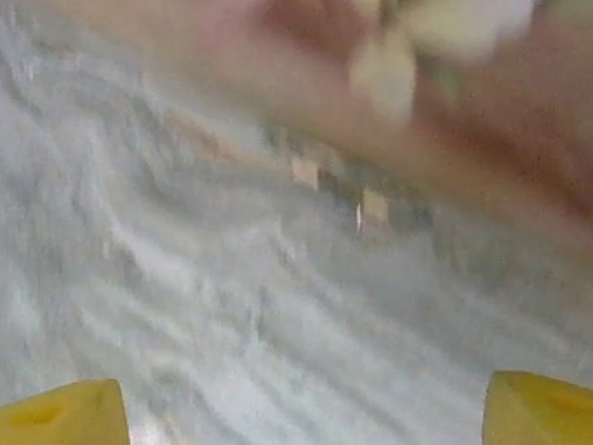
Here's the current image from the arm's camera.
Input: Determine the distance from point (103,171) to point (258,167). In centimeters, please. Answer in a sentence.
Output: Point (258,167) lies at a distance from point (103,171) of about 4.3 cm.
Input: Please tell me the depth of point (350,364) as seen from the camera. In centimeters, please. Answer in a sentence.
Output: In camera coordinates, point (350,364) has a depth of 16.4 cm.
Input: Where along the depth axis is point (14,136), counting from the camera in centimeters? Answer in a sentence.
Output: Point (14,136) is at a depth of 18.6 cm.
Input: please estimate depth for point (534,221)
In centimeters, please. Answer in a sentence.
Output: Looking through the camera, point (534,221) is about 15.0 cm away.
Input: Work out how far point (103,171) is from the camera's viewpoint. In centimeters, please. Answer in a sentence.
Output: From where the picture was taken, point (103,171) is about 17.9 cm away.
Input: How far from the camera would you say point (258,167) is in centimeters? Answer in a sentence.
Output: Along the camera's viewing axis, point (258,167) is 16.7 cm out.
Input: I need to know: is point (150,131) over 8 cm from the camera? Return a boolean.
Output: True
